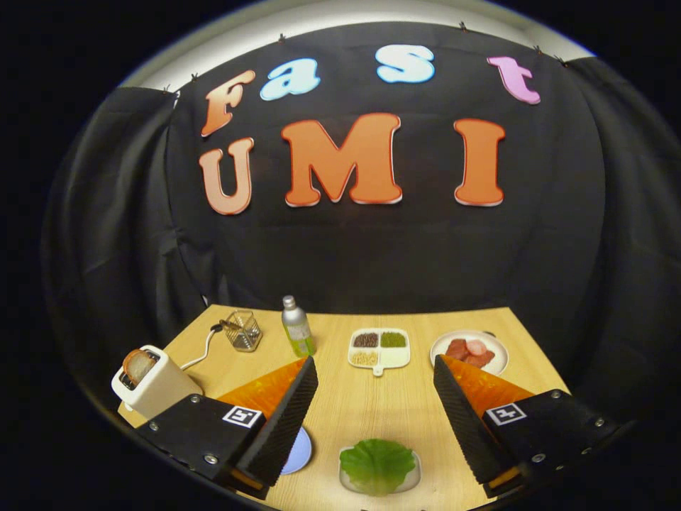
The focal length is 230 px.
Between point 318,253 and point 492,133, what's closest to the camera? point 492,133
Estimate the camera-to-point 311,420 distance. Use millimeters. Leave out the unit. 357
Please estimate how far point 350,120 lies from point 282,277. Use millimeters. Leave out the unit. 655
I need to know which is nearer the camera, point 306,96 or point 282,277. point 306,96
